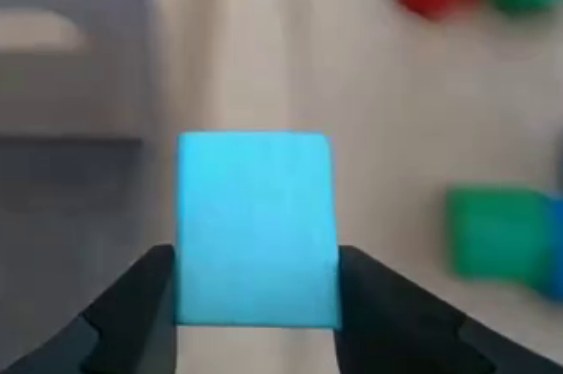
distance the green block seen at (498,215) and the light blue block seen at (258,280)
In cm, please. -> 13.8
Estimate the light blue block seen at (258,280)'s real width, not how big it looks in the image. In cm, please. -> 2.8
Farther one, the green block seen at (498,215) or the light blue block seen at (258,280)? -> green block
